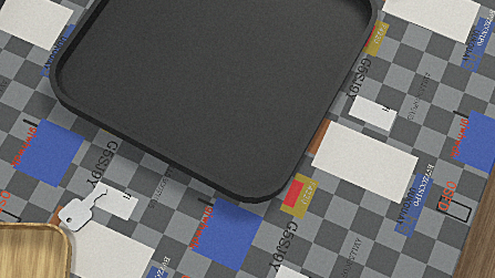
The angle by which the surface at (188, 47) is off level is 0 deg.
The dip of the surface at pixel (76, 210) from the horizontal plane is 0 deg.
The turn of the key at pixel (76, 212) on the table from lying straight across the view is 46 deg.
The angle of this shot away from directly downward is 22 deg.
